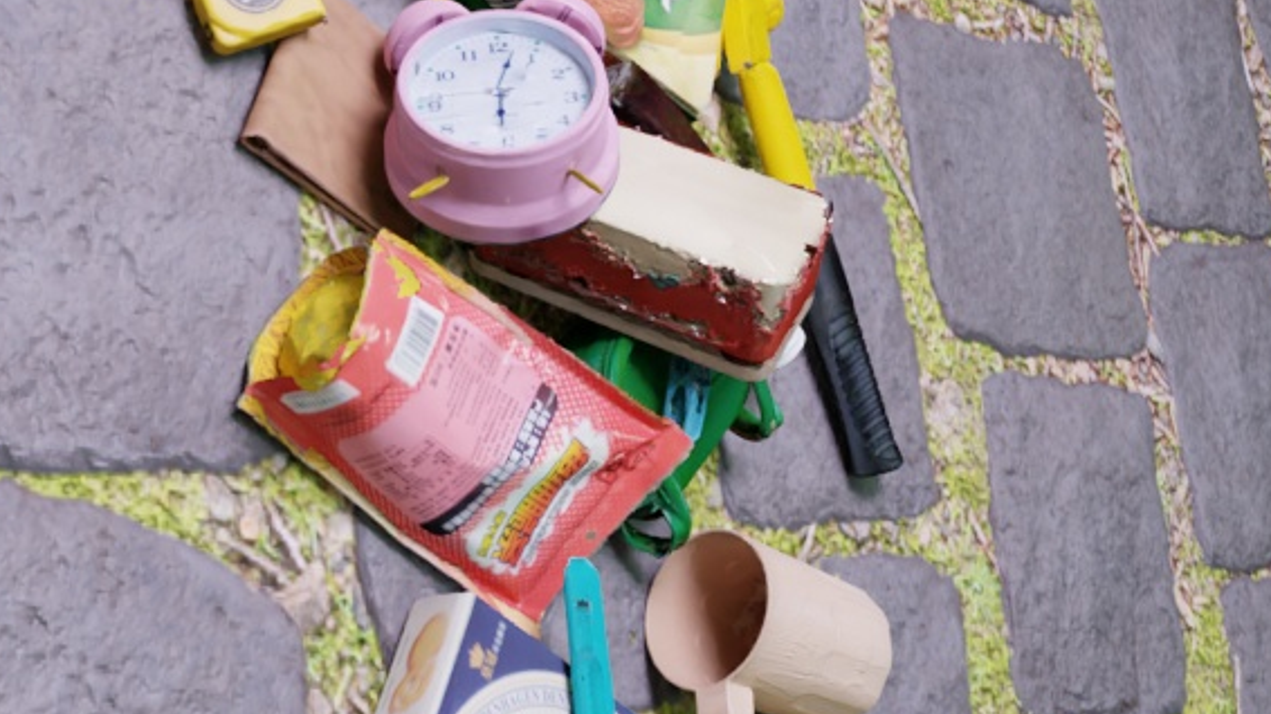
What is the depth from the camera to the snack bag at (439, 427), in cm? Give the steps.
Opposite edges: (278, 306), (612, 534)
Physical size across the view ≈ 19.2 cm
Size in the image = √((612 - 278)² + (534 - 306)²) = 404 px
Focal length ≈ 2060 px
Distance from the camera = focal length · physical size / size in the image = 2060 · 19.2 / 404 = 97.9 cm
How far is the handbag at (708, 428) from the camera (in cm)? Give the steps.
Opposite edges: (653, 345), (653, 555)
Physical size across the view ≈ 11.0 cm
Size in the image = 555 - 345 = 210 px
Distance from the camera = focal length · physical size / size in the image = 2060 · 11.0 / 210 = 107.9 cm
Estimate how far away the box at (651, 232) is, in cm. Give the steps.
Opposite edges: (473, 248), (774, 357)
Physical size across the view ≈ 16.1 cm
Size in the image = √((774 - 473)² + (357 - 248)²) = 320 px
Distance from the camera = focal length · physical size / size in the image = 2060 · 16.1 / 320 = 103.6 cm
